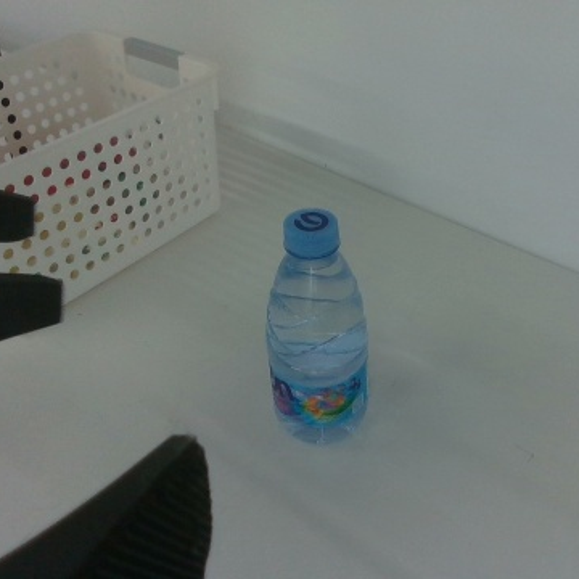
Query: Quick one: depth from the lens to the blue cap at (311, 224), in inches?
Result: Close to 16.2 in.
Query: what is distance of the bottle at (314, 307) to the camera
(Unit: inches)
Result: The bottle at (314, 307) sits about 16.4 in away.
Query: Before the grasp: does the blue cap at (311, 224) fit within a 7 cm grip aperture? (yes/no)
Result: yes
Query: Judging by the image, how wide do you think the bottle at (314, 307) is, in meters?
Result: The bottle at (314, 307): about 0.059 m.
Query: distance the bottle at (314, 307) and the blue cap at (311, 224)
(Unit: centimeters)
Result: They're about 4.8 cm apart.
